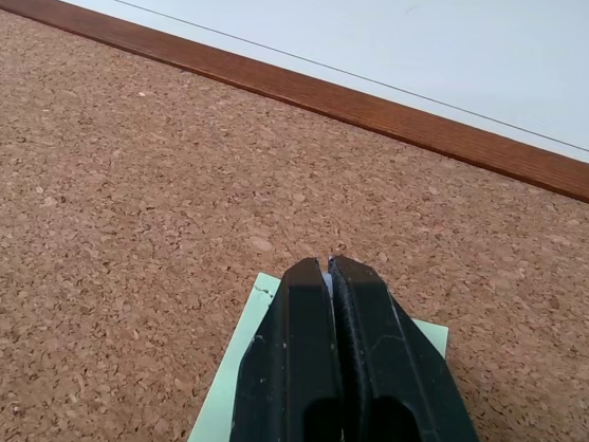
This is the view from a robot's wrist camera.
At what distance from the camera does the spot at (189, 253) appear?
The spot at (189, 253) sits 11.5 cm from the camera.
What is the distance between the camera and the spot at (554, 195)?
From the viewpoint of this photo, the spot at (554, 195) is 13.6 cm away.
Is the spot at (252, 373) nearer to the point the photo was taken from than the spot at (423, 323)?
Yes
